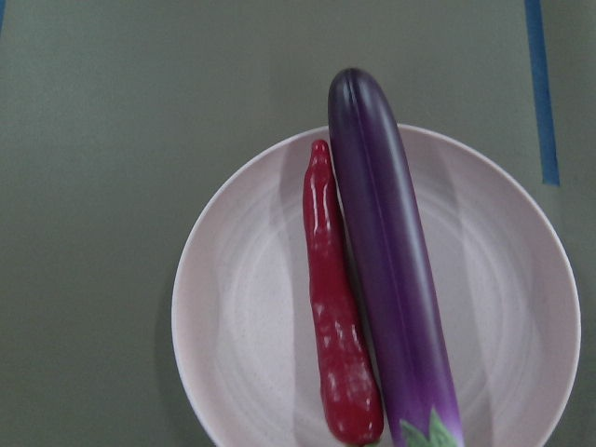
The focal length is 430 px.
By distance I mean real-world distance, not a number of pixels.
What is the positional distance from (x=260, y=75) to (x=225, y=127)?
1.72 inches

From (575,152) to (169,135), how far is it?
0.866 feet

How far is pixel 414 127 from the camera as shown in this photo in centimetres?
26.0

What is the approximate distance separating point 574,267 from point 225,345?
0.209m

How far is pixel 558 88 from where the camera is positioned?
27.9 centimetres

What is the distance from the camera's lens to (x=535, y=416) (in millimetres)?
226

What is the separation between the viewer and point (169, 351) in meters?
0.270

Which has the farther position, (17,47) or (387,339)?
(17,47)

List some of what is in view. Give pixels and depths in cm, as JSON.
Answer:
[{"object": "eggplant", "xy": [391, 279], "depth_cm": 22.0}]

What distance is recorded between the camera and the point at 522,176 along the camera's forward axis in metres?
0.268

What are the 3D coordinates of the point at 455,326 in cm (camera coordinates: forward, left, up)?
(25.0, -9.1, -5.8)

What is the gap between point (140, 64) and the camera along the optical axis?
313mm

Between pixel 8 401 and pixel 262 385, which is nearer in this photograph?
pixel 262 385

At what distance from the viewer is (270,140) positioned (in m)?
0.292

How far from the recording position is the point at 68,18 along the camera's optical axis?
328mm

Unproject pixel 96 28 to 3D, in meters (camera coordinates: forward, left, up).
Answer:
(0.323, 0.151, 0.148)

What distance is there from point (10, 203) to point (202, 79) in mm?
160

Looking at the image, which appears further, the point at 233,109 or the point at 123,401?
the point at 233,109
